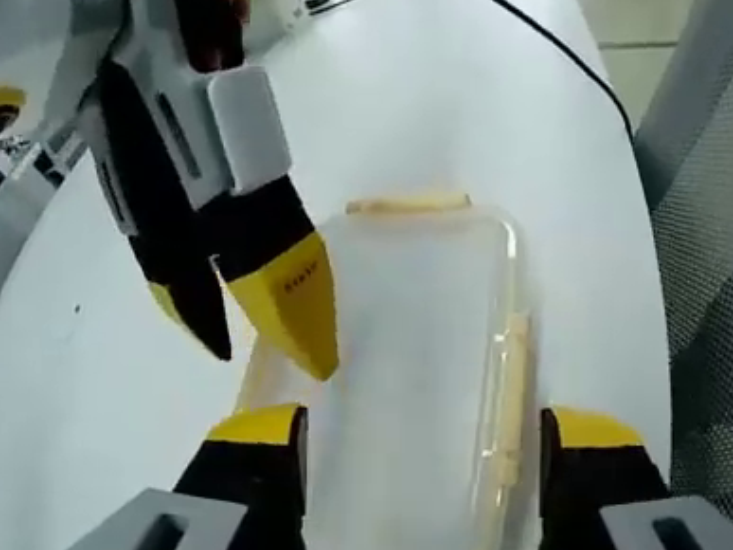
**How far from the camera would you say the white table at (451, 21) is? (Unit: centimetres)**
43.0 cm

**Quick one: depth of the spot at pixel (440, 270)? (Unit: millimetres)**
247 mm

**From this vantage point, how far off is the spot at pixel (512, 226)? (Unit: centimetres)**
24.2 cm

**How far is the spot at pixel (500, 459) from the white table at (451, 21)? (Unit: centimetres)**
48.8 cm

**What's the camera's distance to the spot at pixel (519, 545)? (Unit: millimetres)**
148 mm

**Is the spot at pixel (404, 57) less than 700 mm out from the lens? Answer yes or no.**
Yes

